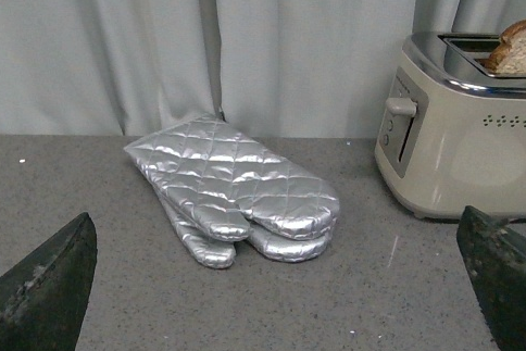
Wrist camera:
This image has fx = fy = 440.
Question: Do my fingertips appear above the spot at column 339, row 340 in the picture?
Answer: Yes.

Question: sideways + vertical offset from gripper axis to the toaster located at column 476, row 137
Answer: To center the toaster located at column 476, row 137 on the tool axis, the gripper moves 243 mm to the right and 150 mm down.

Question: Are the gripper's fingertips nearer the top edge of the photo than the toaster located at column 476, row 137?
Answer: No.

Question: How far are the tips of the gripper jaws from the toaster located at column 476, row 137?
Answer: Straight-line range from the fingertips to the toaster located at column 476, row 137: 419 mm.

